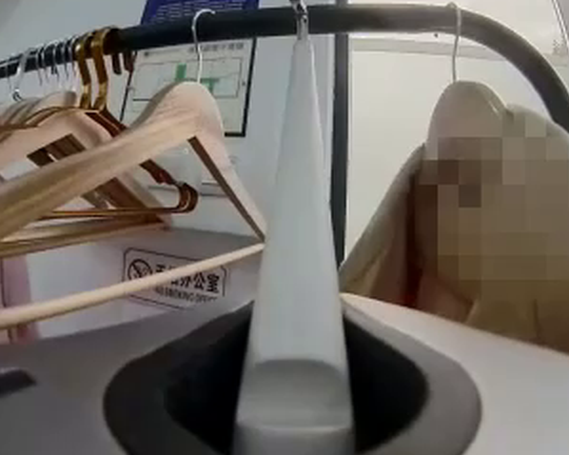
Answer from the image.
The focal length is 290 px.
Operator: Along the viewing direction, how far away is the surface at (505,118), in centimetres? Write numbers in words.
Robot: twelve centimetres
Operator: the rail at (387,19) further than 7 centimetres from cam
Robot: yes
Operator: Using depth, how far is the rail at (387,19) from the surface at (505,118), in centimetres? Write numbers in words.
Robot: eleven centimetres
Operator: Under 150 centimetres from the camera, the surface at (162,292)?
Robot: yes
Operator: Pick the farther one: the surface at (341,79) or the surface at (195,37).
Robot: the surface at (341,79)
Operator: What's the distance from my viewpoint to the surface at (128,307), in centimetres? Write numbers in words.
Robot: sixty-three centimetres
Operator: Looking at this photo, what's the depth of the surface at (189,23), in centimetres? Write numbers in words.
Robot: nineteen centimetres
